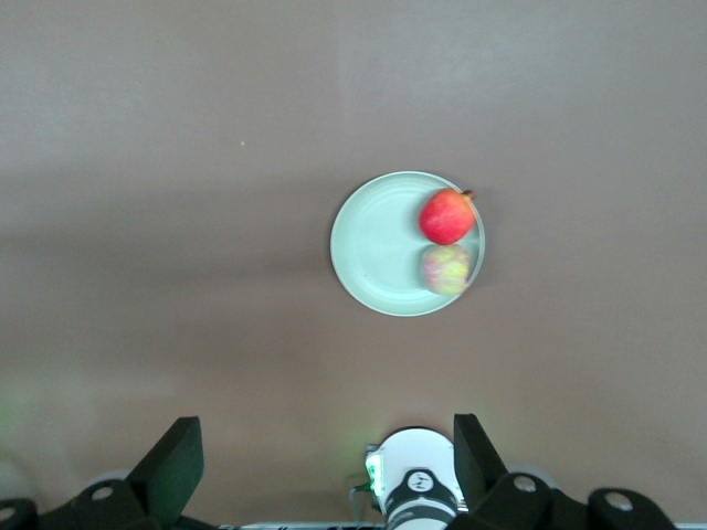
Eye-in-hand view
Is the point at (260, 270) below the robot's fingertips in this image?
no

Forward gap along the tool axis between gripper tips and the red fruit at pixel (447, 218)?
~40.1 cm

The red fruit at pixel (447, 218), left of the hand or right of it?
right

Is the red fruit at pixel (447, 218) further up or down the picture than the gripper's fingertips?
up

